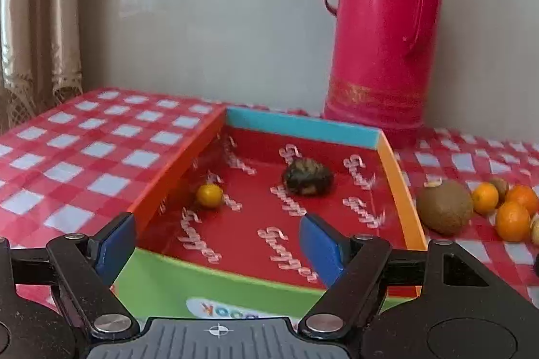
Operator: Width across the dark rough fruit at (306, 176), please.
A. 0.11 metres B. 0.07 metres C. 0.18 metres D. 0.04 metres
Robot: D. 0.04 metres
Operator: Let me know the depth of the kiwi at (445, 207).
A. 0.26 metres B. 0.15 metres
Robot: A. 0.26 metres
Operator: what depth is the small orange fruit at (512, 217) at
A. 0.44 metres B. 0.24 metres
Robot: B. 0.24 metres
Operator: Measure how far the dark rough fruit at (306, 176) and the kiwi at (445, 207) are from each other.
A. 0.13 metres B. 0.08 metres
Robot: A. 0.13 metres
